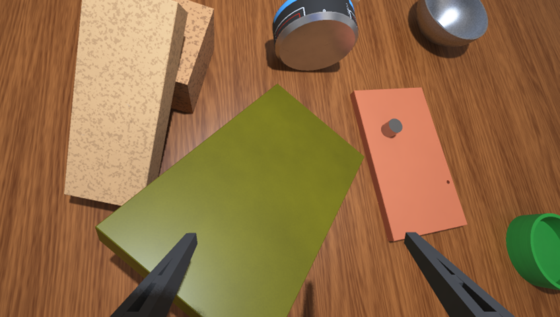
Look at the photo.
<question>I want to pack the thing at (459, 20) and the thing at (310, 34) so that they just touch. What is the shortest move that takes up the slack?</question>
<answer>~11.9 centimetres</answer>
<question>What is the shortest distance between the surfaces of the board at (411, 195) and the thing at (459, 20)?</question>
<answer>~6.7 centimetres</answer>
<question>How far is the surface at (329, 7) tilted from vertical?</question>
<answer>~87 degrees</answer>
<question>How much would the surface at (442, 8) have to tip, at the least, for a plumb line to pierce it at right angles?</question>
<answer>~45 degrees</answer>
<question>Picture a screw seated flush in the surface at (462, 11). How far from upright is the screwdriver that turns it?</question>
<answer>~59 degrees</answer>
